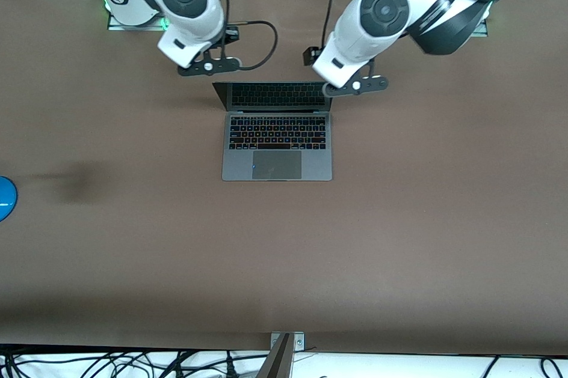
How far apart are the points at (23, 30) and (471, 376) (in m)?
1.626
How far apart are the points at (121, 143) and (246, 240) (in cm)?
45.9
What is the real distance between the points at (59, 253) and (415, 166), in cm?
98.6
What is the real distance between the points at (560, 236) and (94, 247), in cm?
123.5
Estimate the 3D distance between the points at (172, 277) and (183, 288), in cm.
4.0
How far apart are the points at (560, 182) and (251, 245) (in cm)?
87.0
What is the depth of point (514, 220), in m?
1.058
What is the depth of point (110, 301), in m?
0.990
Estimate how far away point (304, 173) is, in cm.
108.8
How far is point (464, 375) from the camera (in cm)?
94.4
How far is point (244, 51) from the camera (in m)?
1.224
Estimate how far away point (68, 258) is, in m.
1.023
